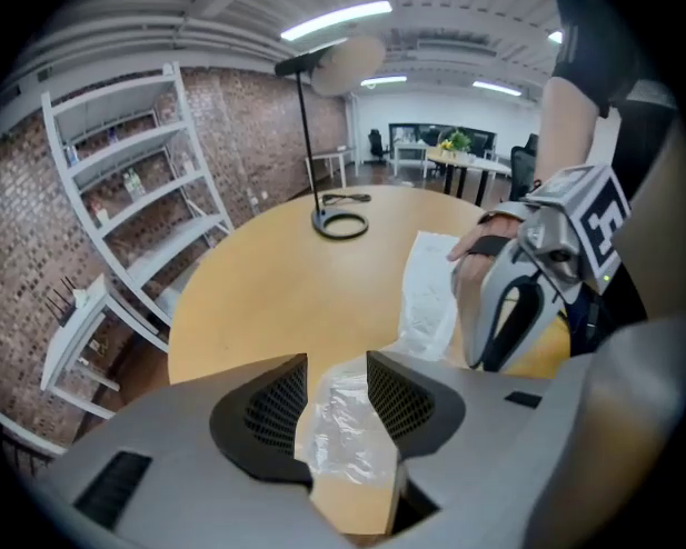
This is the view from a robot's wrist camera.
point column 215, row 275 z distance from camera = 39.2 centimeters
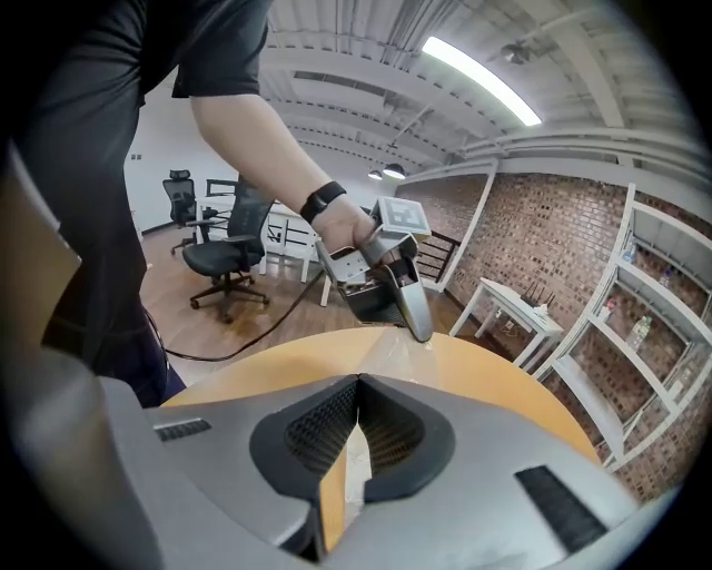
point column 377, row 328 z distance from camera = 38.5 centimeters
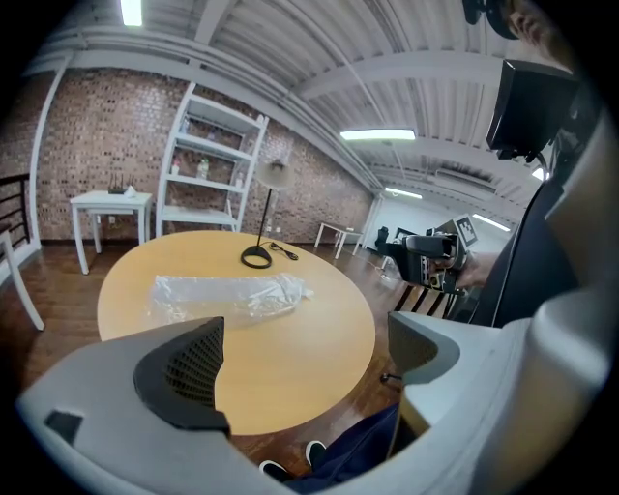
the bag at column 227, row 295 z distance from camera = 38.9 centimeters
